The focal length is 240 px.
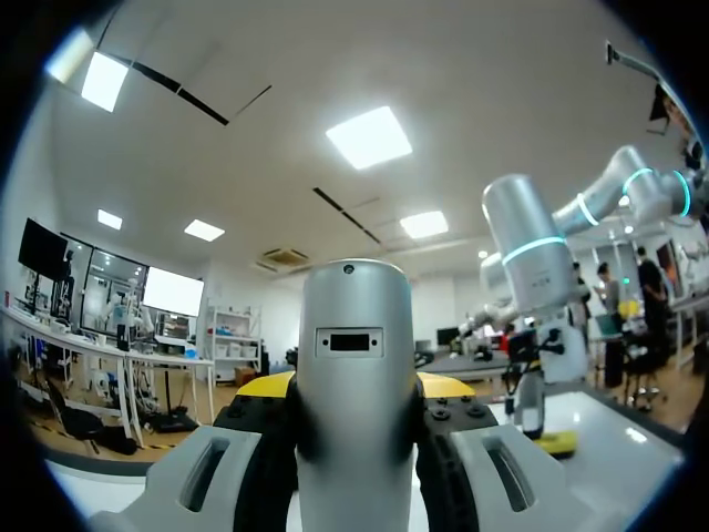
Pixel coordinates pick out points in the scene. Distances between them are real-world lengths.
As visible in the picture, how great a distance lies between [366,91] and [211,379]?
8.518 ft

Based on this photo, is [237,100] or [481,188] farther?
[481,188]

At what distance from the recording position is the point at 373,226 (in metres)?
3.46

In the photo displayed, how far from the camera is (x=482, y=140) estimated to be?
1781mm

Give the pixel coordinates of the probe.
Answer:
[358, 367]

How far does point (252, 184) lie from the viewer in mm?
2384

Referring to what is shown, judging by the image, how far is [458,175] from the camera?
2.33 meters

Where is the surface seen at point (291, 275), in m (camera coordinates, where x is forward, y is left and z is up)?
(5.289, 1.577, -0.025)

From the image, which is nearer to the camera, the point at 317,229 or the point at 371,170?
the point at 371,170

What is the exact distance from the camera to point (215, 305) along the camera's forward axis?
375.6 centimetres

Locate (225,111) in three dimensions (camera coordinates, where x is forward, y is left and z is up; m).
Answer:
(1.380, 1.137, 1.378)

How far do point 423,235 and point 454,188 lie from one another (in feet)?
3.90

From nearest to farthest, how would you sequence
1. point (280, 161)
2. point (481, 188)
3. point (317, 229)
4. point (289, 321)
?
point (280, 161) < point (481, 188) < point (317, 229) < point (289, 321)

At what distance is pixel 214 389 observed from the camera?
9.777ft

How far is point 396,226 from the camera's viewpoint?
3.48 m

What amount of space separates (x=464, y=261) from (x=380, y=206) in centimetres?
250.9

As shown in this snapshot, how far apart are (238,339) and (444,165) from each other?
472.3 cm

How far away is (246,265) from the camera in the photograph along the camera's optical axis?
186.24 inches
